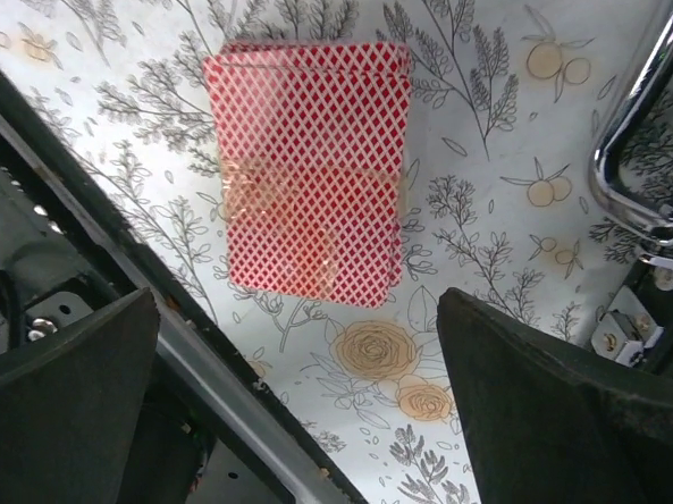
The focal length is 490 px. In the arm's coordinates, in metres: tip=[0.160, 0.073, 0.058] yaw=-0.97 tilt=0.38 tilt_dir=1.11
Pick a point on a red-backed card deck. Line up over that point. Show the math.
Red-backed card deck: pixel (309, 100)
Going straight down, the gripper lands at: (315, 236)
Offset right in the picture ≈ -0.002 m
Offset up in the picture ≈ 0.050 m
Picture right, in the arm's axes = (cos(yaw), sin(yaw)) = (cos(-0.97), sin(-0.97)) = (0.565, -0.825)
Picture up, in the arm's axes = (-sin(yaw), cos(yaw)) = (0.825, 0.565)
Move = offset right * picture right + offset up * picture up = -0.002 * (0.565, -0.825) + 0.050 * (0.825, 0.565) = (0.040, 0.030) m
New position = tip + move = (0.160, 0.073) + (0.040, 0.030) = (0.200, 0.103) m
Length of the move = sqrt(0.040^2 + 0.030^2) = 0.050 m
Lined up before moving (within 0.02 m)? 0.050 >= 0.02, so no
